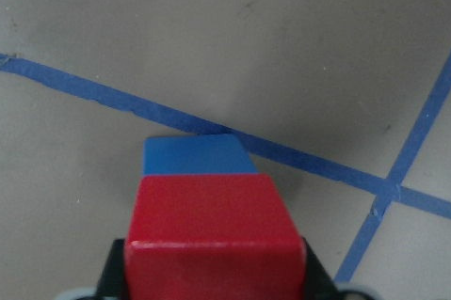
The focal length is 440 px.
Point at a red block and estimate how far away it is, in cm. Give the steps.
Pixel: (216, 248)
Edges: (125, 251), (304, 251)
Span in pixels = 304 − 125 = 179 px
Actual span ≈ 5.0 cm
Depth = focal length × actual span ÷ span in pixels = 440 × 5.0 ÷ 179 = 12.3 cm
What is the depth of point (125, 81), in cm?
21.9
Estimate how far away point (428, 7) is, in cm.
21.9
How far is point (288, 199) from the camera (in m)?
0.243
